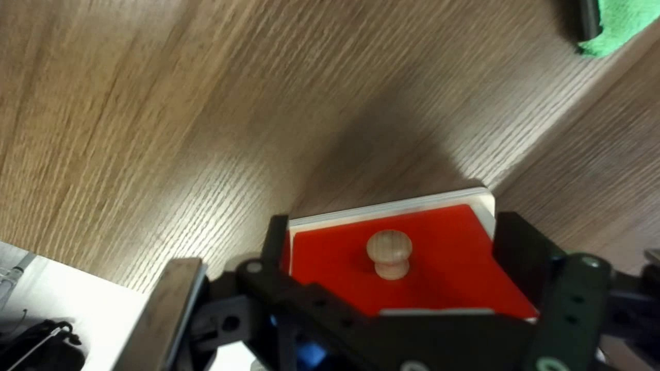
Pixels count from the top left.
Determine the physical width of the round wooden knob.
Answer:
About 0.023 m.
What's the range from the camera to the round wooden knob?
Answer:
About 0.202 m.
